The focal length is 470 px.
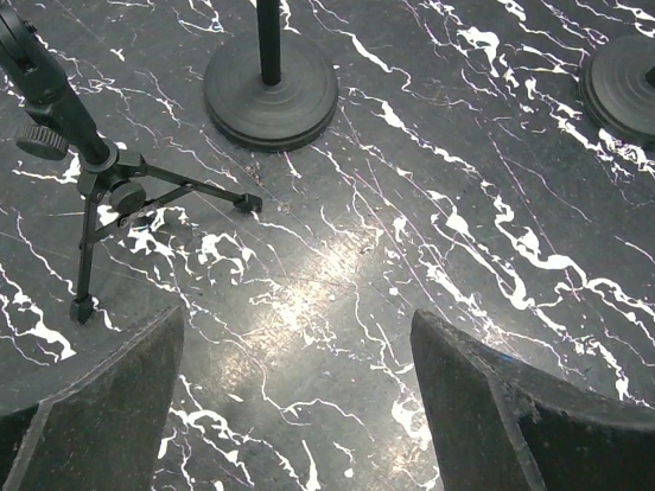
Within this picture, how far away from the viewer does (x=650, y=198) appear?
0.42 m

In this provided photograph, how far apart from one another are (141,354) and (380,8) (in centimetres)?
43.2

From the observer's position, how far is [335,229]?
0.38m

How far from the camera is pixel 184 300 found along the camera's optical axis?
34.5 centimetres

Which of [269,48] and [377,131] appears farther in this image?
[377,131]

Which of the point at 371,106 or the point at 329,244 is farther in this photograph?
the point at 371,106

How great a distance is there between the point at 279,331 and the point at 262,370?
31mm

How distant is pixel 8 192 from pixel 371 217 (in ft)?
0.95

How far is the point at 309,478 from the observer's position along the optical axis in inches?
12.49

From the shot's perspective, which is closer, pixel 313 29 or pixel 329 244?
pixel 329 244

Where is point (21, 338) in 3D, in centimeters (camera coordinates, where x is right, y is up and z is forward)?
(-22.3, -6.8, 32.3)

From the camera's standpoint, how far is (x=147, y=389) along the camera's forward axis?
112 mm

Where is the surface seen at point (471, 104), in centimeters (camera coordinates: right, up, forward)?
(12.9, 12.5, 42.7)

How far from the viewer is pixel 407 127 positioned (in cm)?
41.2

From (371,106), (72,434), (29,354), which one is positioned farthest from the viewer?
(371,106)

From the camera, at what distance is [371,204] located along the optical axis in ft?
1.27

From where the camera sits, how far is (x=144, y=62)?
404mm

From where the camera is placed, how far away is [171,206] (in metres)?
0.37

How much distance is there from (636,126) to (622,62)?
65mm

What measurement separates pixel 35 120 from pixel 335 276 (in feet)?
0.74

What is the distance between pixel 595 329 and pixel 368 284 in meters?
0.18

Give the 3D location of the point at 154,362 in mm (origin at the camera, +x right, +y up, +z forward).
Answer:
(-45, -30, 117)

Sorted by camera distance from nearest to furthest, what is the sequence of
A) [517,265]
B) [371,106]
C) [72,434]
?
[72,434] → [517,265] → [371,106]
